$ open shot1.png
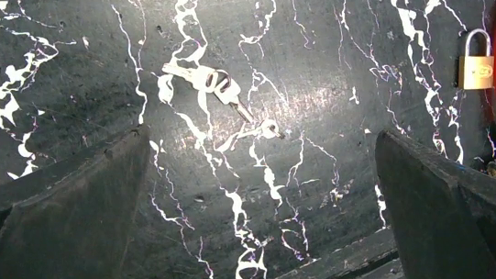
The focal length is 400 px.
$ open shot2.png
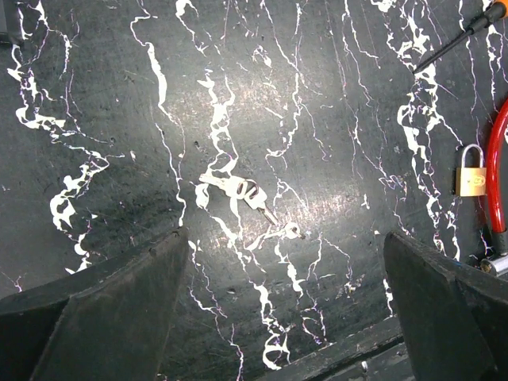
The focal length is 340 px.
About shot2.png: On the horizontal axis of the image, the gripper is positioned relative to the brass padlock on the left.
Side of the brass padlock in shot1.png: right.
